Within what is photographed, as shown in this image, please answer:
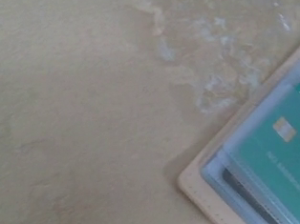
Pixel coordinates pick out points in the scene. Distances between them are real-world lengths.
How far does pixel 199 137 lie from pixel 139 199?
1.64 inches

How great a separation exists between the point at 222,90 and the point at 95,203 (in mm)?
83

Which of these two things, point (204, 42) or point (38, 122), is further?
point (204, 42)

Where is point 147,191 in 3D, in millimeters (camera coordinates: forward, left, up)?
(169, 1, -37)

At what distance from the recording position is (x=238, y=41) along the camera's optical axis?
0.644 feet

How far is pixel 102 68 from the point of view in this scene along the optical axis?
17.8cm

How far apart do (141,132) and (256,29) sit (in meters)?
0.08

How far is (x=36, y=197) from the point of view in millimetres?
159

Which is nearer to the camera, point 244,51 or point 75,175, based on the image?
point 75,175

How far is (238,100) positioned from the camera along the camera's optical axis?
0.19m

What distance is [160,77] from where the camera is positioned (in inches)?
7.20

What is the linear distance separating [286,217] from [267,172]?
0.02 m

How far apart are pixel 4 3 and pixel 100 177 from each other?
0.298 feet

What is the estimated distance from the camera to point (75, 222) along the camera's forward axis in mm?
159

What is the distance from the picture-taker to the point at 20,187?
0.520 ft

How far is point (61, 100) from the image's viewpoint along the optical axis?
17.1 centimetres

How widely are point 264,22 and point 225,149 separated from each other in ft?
0.26

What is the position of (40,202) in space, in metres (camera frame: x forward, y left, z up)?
(0.159, 0.047, -0.039)

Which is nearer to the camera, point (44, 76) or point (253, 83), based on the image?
point (44, 76)

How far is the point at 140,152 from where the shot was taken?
17.2 centimetres

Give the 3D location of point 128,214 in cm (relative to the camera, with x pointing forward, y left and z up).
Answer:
(16.4, 1.0, -4.6)
